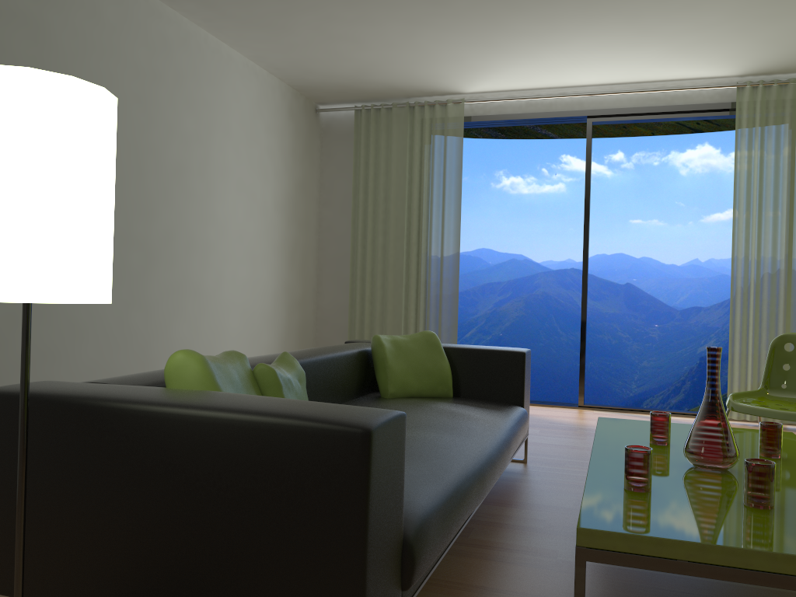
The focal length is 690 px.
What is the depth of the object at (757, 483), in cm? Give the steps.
Edges: (760, 458), (759, 509)
Physical span ≈ 13.7 cm
Span in pixels = sqrt((760 - 759)^2 + (509 - 458)^2) = 51 px
Distance = focal length * physical span / span in pixels = 690 * 13.7 / 51 = 185.4 cm
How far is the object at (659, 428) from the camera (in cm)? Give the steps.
Edges: (660, 410), (660, 446)
Physical span ≈ 13.5 cm
Span in pixels = 446 - 410 = 36 px
Distance = focal length * physical span / span in pixels = 690 * 13.5 / 36 = 258.8 cm
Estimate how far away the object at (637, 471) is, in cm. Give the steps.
Edges: (638, 445), (637, 492)
Physical span ≈ 13.6 cm
Span in pixels = sqrt((638 - 637)^2 + (492 - 445)^2) = 47 px
Distance = focal length * physical span / span in pixels = 690 * 13.6 / 47 = 199.7 cm
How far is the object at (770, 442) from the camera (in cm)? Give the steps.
Edges: (770, 421), (770, 459)
Physical span ≈ 13.5 cm
Span in pixels = 459 - 421 = 38 px
Distance = focal length * physical span / span in pixels = 690 * 13.5 / 38 = 245.1 cm
